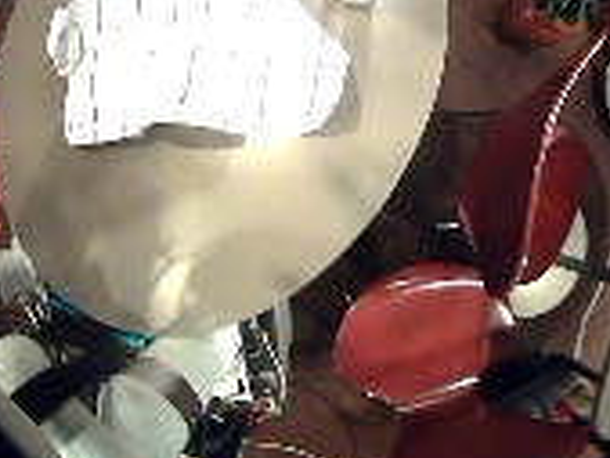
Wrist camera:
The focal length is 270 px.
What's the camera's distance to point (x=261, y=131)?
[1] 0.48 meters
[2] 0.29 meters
[2]
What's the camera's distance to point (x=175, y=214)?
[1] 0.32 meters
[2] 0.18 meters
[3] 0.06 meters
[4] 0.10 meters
[1]
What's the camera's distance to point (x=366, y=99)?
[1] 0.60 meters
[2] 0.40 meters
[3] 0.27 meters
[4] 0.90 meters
[3]
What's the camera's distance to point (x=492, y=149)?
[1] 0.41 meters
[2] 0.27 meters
[1]
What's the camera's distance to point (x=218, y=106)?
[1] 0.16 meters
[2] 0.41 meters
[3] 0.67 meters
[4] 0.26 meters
[4]
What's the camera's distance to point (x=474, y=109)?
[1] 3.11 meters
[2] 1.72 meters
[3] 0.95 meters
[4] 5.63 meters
[3]
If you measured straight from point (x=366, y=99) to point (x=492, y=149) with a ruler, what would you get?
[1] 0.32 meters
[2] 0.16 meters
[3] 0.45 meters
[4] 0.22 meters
[1]
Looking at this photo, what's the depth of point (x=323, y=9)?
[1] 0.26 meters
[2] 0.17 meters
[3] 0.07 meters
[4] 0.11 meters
[1]
